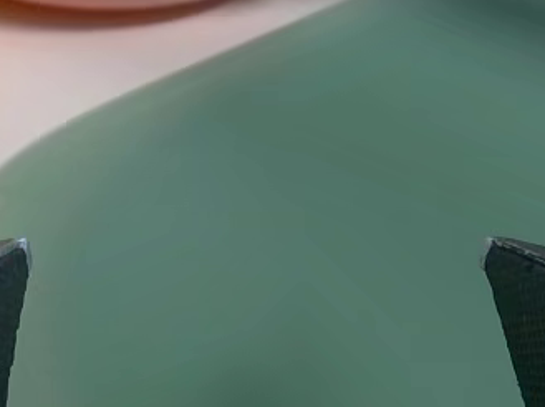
depth from camera for pixel (17, 133)
The camera is 0.191 meters from pixel (17, 133).
Estimate depth: pixel (245, 37).
Estimated at 0.246 meters.
I'd like the distance from the camera to pixel (70, 128).
Pixel (70, 128) sits about 0.192 meters away.
For this image, is pixel (254, 384) less than 0.06 meters away from the camera?
no
